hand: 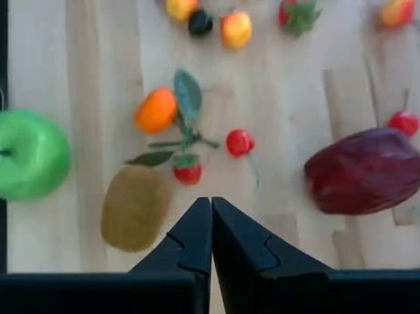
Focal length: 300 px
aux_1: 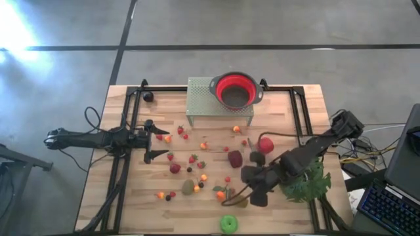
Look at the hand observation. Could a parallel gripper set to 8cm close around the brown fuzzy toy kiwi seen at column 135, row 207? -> yep
